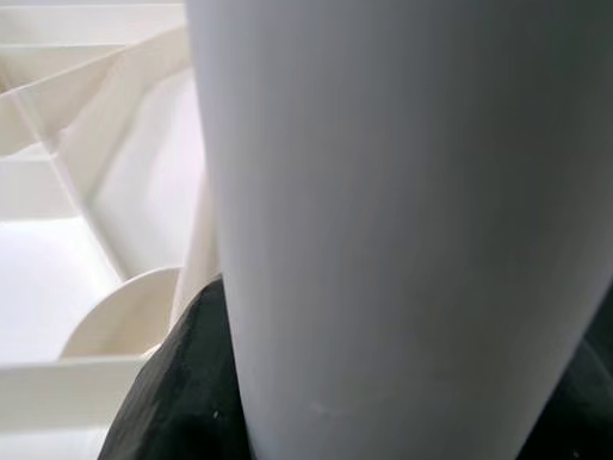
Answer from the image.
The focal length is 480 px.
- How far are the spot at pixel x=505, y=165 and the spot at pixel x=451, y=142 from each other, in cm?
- 0.6 cm
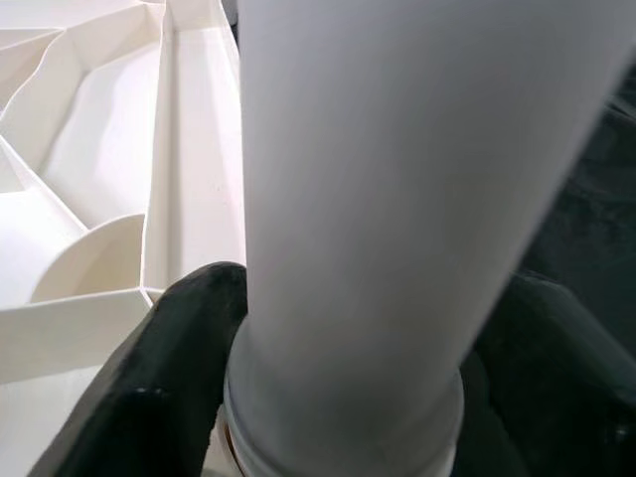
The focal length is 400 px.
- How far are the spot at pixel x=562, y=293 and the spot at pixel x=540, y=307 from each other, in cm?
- 0.7 cm
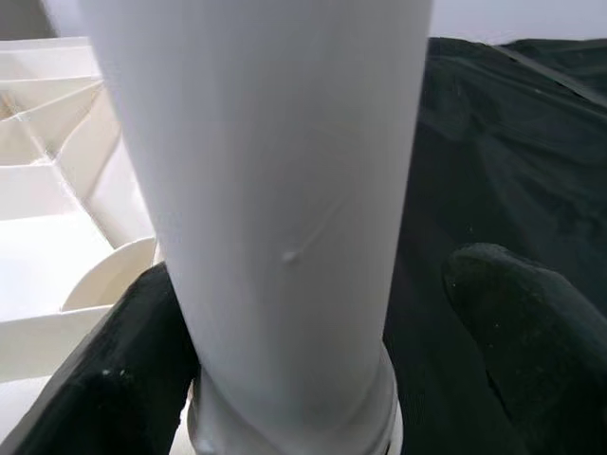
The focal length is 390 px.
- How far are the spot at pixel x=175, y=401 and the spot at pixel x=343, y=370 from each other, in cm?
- 2.9 cm
